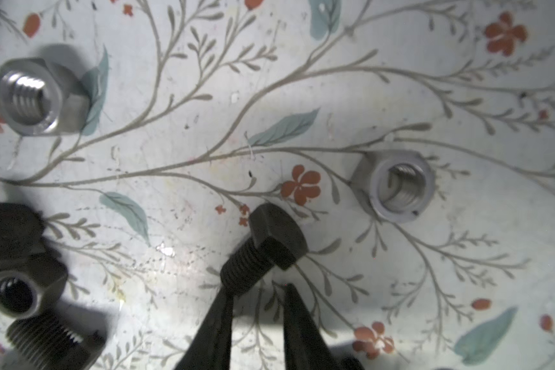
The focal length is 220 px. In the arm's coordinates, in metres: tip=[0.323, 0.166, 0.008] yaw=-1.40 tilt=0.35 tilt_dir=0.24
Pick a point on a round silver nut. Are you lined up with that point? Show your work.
Round silver nut: at (41, 98)
Spot straight below the gripper: (256, 292)
Gap right in the image ≈ -0.082 m
Gap up in the image ≈ 0.078 m
Image right, in the arm's axes = (cos(yaw), sin(yaw)) = (cos(-1.40), sin(-1.40)) = (0.170, -0.985)
Image up, in the arm's axes = (-sin(yaw), cos(yaw)) = (0.985, 0.170)
Move = gap right × image right + gap up × image up = -0.082 × (0.170, -0.985) + 0.078 × (0.985, 0.170) = (0.063, 0.094) m
Goal = tip + move = (0.323, 0.166) + (0.063, 0.094) = (0.386, 0.260) m
Length of the move = √(0.063² + 0.094²) = 0.113 m
Lined up (within 0.02 m)? 0.113 ≥ 0.02, so no
